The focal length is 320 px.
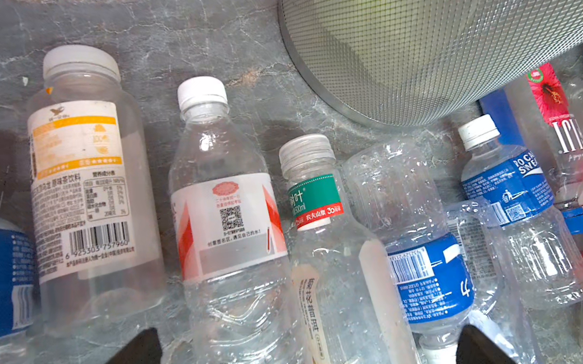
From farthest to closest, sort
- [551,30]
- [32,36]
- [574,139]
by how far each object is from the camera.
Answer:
[574,139], [32,36], [551,30]

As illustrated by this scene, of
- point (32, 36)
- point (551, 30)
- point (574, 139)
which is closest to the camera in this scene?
point (551, 30)

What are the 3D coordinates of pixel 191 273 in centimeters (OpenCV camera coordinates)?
(-5.4, 4.6, 17.9)

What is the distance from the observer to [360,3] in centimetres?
21.4

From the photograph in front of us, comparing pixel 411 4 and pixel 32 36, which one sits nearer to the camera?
pixel 411 4

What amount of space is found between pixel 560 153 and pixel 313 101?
23.6 cm

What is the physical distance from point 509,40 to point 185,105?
0.664 ft

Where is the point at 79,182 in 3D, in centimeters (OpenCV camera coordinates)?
(-10.8, -0.1, 16.9)

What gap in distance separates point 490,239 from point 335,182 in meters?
0.14

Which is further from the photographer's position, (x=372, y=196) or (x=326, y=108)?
(x=326, y=108)

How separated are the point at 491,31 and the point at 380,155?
0.10m

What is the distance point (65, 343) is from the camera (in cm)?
20.0

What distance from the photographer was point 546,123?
0.966 ft

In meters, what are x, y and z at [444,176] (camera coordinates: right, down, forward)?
(0.155, -0.006, 0.313)

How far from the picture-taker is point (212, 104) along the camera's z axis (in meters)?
0.21

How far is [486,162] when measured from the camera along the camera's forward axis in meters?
0.28

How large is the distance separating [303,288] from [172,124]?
0.492 feet

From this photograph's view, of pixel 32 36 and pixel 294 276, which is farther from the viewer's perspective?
pixel 32 36

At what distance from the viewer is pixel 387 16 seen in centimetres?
20.4

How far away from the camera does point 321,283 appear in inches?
7.95

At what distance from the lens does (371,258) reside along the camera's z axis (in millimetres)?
209

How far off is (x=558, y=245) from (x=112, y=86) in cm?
34.9

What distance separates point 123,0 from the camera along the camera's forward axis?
0.842ft
